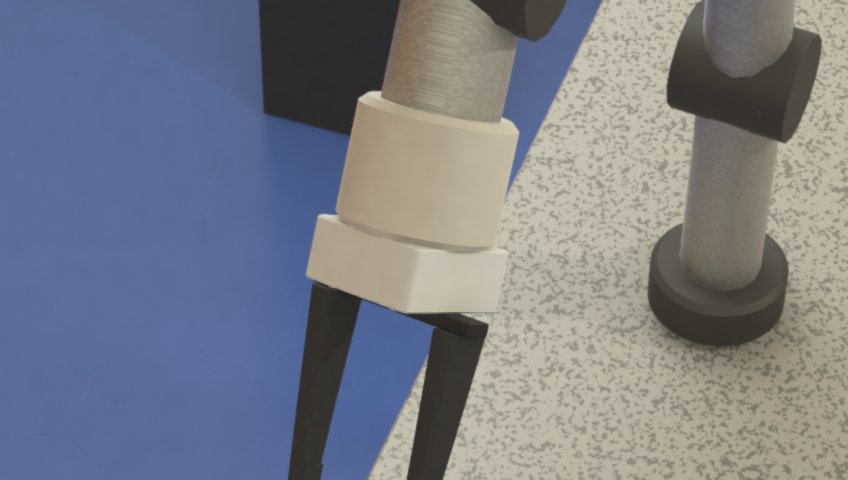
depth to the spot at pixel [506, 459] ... 5.2 feet
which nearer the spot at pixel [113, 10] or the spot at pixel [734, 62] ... The spot at pixel [734, 62]
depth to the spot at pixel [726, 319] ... 5.4 feet
